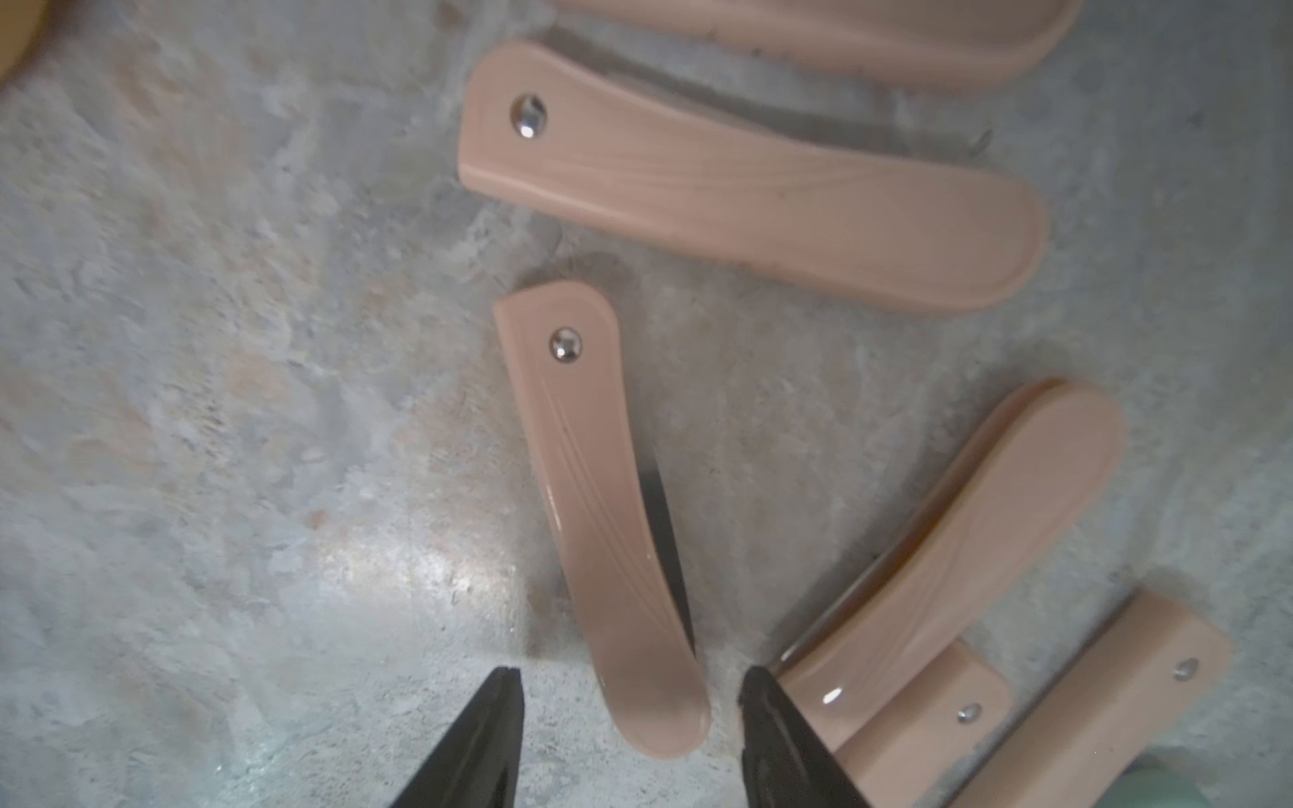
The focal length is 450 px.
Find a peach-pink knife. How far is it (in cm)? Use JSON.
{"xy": [594, 489], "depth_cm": 8.9}
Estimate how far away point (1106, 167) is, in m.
0.086
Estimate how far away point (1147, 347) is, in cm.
9.3
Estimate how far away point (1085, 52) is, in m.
0.081
